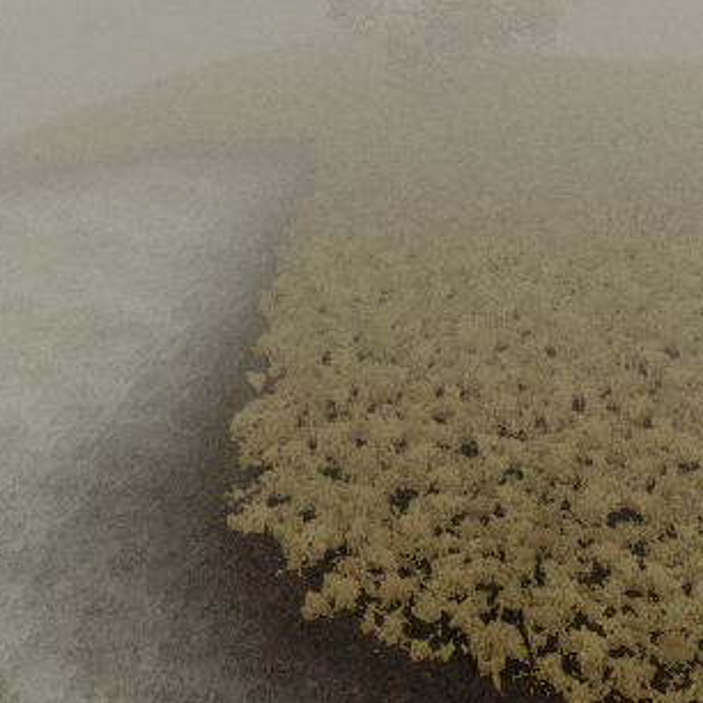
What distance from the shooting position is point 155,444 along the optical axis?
17.0 m

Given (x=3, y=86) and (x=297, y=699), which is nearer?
(x=297, y=699)

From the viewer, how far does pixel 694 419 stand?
1613cm

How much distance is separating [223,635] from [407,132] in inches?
1038

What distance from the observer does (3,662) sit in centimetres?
1283

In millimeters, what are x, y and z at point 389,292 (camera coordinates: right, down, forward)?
(1057, -1826, 21301)

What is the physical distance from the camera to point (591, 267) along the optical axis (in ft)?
70.4

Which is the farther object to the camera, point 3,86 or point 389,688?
point 3,86

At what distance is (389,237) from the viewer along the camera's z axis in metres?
24.2

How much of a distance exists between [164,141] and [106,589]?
2820cm

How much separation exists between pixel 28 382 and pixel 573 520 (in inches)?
551

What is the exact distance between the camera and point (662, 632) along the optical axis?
1224 cm

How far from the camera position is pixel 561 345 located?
17.8 meters

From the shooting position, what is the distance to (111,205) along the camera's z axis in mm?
30295

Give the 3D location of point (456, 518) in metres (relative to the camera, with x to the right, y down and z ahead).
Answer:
(1.90, 2.95, 14.43)

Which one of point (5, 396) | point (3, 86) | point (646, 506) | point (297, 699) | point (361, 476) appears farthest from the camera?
point (3, 86)

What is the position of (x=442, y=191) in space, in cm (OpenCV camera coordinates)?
(338, -615, 2728)

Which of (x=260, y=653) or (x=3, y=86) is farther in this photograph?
(x=3, y=86)

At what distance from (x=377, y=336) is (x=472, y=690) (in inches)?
363

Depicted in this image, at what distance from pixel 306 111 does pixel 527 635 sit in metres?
31.8

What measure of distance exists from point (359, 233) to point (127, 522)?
40.9 feet

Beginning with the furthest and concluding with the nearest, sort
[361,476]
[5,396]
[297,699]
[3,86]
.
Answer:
[3,86]
[5,396]
[361,476]
[297,699]
